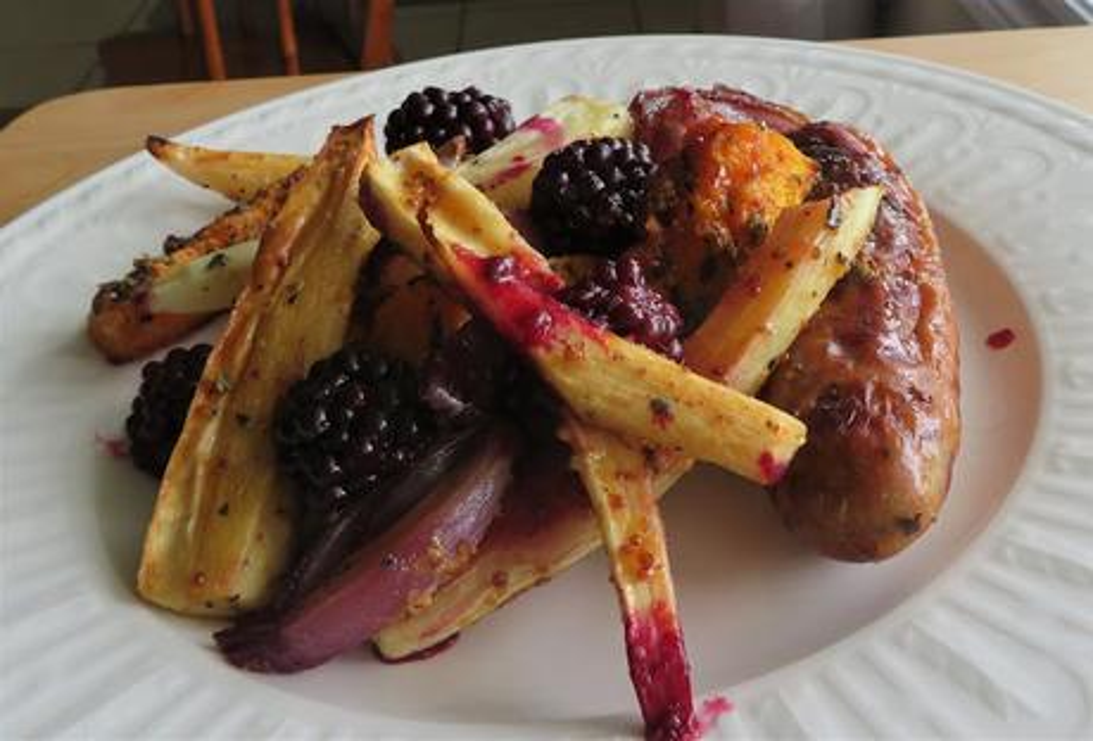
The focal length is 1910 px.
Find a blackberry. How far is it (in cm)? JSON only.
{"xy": [350, 426], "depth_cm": 31.5}
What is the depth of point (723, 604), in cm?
32.4
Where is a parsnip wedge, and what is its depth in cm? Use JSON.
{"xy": [561, 495], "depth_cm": 31.8}
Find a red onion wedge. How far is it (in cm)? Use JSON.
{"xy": [383, 571], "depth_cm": 30.6}
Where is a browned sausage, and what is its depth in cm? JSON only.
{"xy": [854, 347], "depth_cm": 32.6}
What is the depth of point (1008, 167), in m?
0.412
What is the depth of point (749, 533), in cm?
33.8
